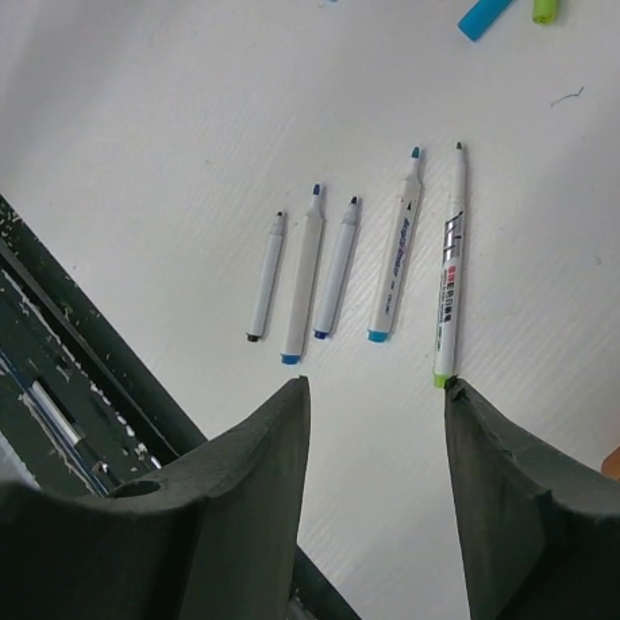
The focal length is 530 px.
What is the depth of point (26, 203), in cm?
43.8
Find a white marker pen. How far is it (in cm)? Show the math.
Pixel: (277, 233)
Edges: (254, 340), (282, 212)
Span in pixels = sqrt((282 - 254)^2 + (340 - 212)^2) = 131 px
Actual span ≈ 8.3 cm
Distance from the camera = focal length * actual span / span in pixels = 530 * 8.3 / 131 = 33.6 cm
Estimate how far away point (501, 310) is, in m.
0.281
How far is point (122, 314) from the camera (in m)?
0.397
